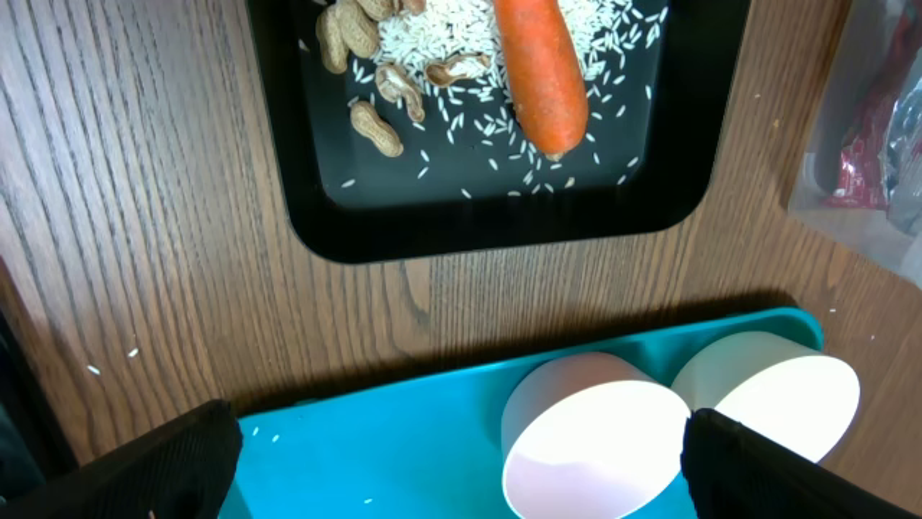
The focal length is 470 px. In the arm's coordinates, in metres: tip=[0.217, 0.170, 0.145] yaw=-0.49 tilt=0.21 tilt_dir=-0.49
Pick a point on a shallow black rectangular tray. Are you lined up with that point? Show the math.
Shallow black rectangular tray: at (408, 216)
Where the gripper would land: (396, 196)
Gap right in the picture ≈ 0.005 m
Gap up in the picture ≈ -0.009 m
Picture right, in the arm's axes = (cos(yaw), sin(yaw)) = (cos(-0.49), sin(-0.49)) = (0.882, -0.471)
Picture up, in the arm's axes = (-sin(yaw), cos(yaw)) = (0.471, 0.882)
Move = gap right × picture right + gap up × picture up = 0.005 × (0.882, -0.471) + (-0.009) × (0.471, 0.882) = (0.000, -0.010) m
Goal = tip + move = (0.217, 0.170) + (0.000, -0.010) = (0.217, 0.160) m
Distance to move = √(0.000² + (-0.010)²) = 0.010 m
Lined up (within 0.02 m)? 0.010 < 0.02, so yes
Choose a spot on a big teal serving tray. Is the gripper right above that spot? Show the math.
Big teal serving tray: at (385, 451)
Where the gripper would land: (396, 196)
Gap right in the picture ≈ -0.017 m
Gap up in the picture ≈ -0.171 m
Picture right, in the arm's axes = (cos(yaw), sin(yaw)) = (cos(-0.49), sin(-0.49)) = (0.882, -0.471)
Picture up, in the arm's axes = (-sin(yaw), cos(yaw)) = (0.471, 0.882)
Move = gap right × picture right + gap up × picture up = -0.017 × (0.882, -0.471) + (-0.171) × (0.471, 0.882) = (-0.096, -0.143) m
Goal = tip + move = (0.217, 0.170) + (-0.096, -0.143) = (0.121, 0.027) m
Distance to move = √((-0.096)² + (-0.143)²) = 0.172 m
Lined up (within 0.02 m)? 0.172 ≥ 0.02, so no
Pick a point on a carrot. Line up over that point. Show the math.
Carrot: at (542, 64)
Where the gripper would land: (396, 196)
Gap right in the picture ≈ 0.059 m
Gap up in the picture ≈ 0.062 m
Picture right, in the arm's axes = (cos(yaw), sin(yaw)) = (cos(-0.49), sin(-0.49)) = (0.882, -0.471)
Picture up, in the arm's axes = (-sin(yaw), cos(yaw)) = (0.471, 0.882)
Move = gap right × picture right + gap up × picture up = 0.059 × (0.882, -0.471) + 0.062 × (0.471, 0.882) = (0.081, 0.027) m
Goal = tip + move = (0.217, 0.170) + (0.081, 0.027) = (0.298, 0.197) m
Distance to move = √(0.081² + 0.027²) = 0.085 m
Lined up before moving (within 0.02 m)? 0.085 ≥ 0.02, so no
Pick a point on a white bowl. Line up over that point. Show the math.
White bowl: at (780, 387)
Where the gripper would land: (396, 196)
Gap right in the picture ≈ 0.221 m
Gap up in the picture ≈ -0.118 m
Picture right, in the arm's axes = (cos(yaw), sin(yaw)) = (cos(-0.49), sin(-0.49)) = (0.882, -0.471)
Picture up, in the arm's axes = (-sin(yaw), cos(yaw)) = (0.471, 0.882)
Move = gap right × picture right + gap up × picture up = 0.221 × (0.882, -0.471) + (-0.118) × (0.471, 0.882) = (0.139, -0.208) m
Goal = tip + move = (0.217, 0.170) + (0.139, -0.208) = (0.356, -0.038) m
Distance to move = √(0.139² + (-0.208)²) = 0.250 m
Lined up before moving (within 0.02 m)? 0.250 ≥ 0.02, so no
